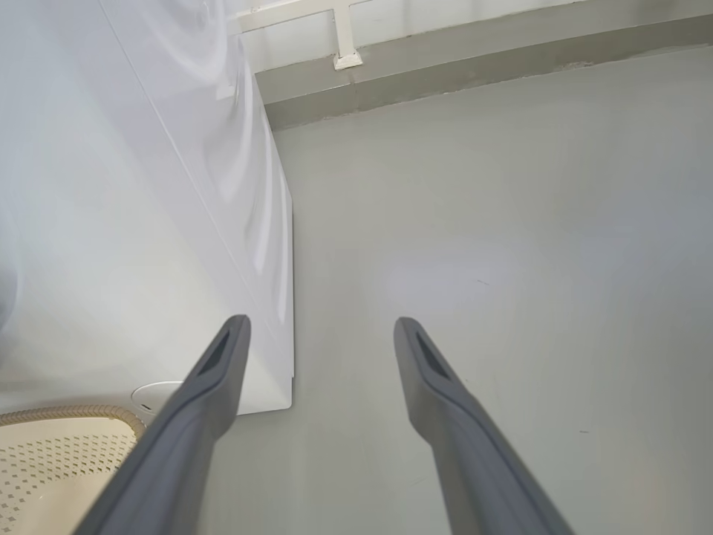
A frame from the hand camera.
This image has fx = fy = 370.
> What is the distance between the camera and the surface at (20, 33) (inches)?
I'd estimate 4.7 inches.
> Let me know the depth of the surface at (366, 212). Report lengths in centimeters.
64.0 centimeters, roughly.
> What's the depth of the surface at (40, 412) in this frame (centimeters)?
The surface at (40, 412) sits about 31.4 centimeters away.
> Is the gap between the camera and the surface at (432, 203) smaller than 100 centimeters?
yes
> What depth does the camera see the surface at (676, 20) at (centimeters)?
Somewhere near 80.9 centimeters.
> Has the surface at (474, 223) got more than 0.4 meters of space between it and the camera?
yes
